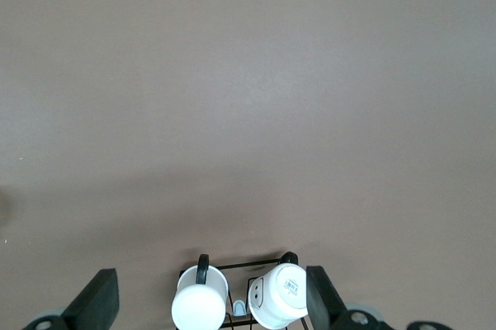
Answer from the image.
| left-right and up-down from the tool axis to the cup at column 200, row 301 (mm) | left 40, then down 212 |
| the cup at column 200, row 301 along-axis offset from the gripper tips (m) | 0.324 |
